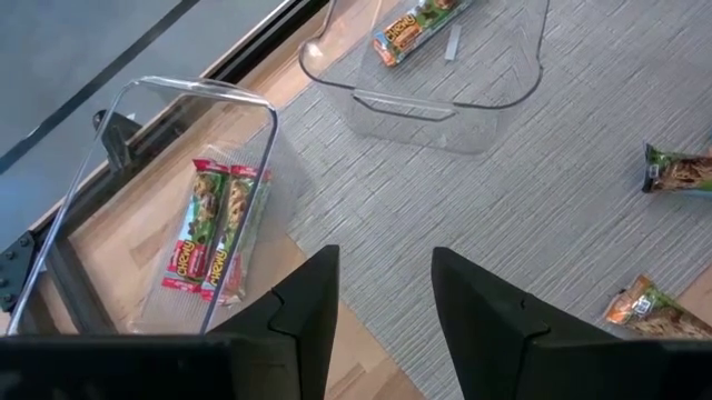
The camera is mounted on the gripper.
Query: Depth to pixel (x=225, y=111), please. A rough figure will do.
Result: 40 cm
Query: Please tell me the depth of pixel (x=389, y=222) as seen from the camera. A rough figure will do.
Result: 33 cm
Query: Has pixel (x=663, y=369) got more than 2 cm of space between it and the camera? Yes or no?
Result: Yes
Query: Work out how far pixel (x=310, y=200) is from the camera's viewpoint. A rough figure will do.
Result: 35 cm
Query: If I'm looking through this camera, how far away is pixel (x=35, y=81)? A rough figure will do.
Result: 183 cm
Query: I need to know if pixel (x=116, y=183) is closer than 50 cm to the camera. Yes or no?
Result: Yes
